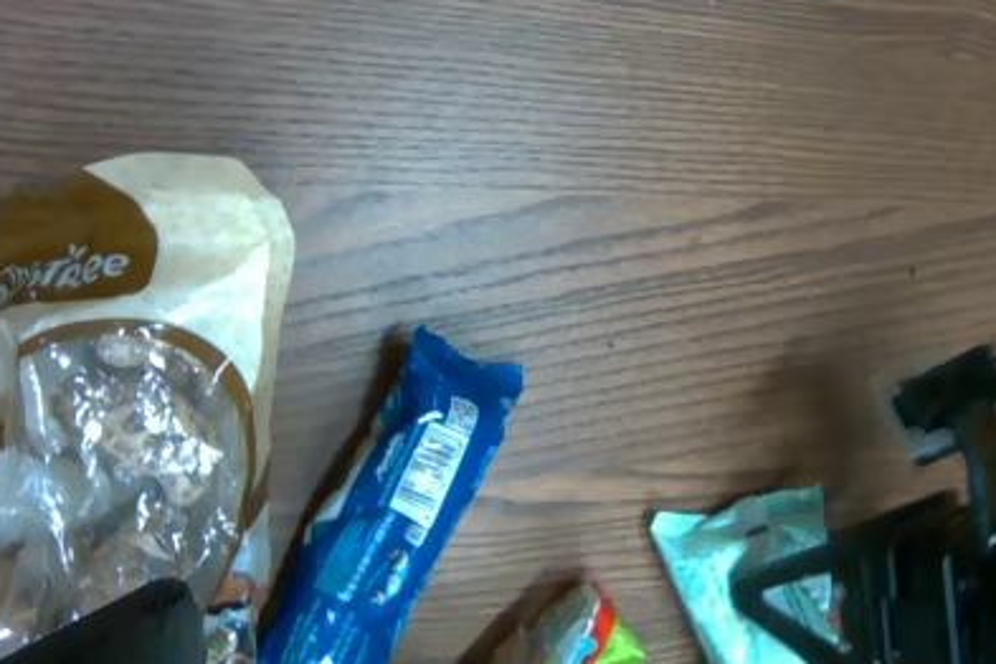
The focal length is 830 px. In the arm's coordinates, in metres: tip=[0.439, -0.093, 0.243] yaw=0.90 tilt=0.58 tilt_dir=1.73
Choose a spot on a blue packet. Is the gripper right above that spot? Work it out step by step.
Blue packet: pixel (381, 528)
Spot straight below the gripper: (365, 398)
Gap right in the picture ≈ 0.001 m
Gap up in the picture ≈ -0.043 m
Picture right, in the arm's axes = (cos(yaw), sin(yaw)) = (cos(0.90), sin(0.90)) = (0.622, 0.783)
Picture up, in the arm's axes = (-sin(yaw), cos(yaw)) = (-0.783, 0.622)
Move = gap right × picture right + gap up × picture up = 0.001 × (0.622, 0.783) + (-0.043) × (-0.783, 0.622) = (0.034, -0.026) m
Target = tip + move = (0.439, -0.093) + (0.034, -0.026) = (0.473, -0.119) m
Length of the move = √(0.034² + (-0.026)²) = 0.043 m
Lined up (within 0.02 m)? 0.043 ≥ 0.02, so no
